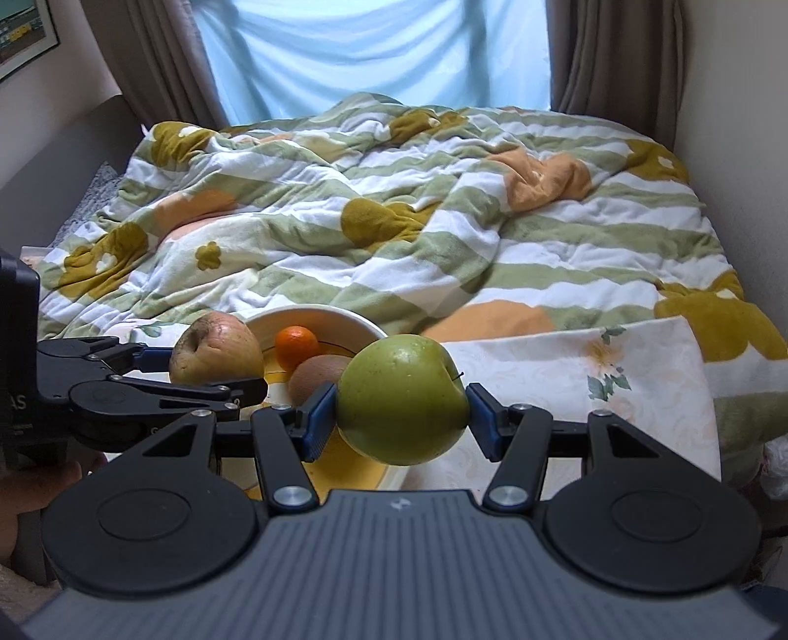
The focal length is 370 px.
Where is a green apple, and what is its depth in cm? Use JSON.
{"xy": [400, 394], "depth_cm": 11.5}
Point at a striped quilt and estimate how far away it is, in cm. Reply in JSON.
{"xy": [466, 223], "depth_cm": 58.3}
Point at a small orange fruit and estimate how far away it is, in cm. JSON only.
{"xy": [296, 345], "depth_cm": 26.3}
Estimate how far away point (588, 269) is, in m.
0.540
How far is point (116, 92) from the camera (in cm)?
105.8
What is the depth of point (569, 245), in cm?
59.7
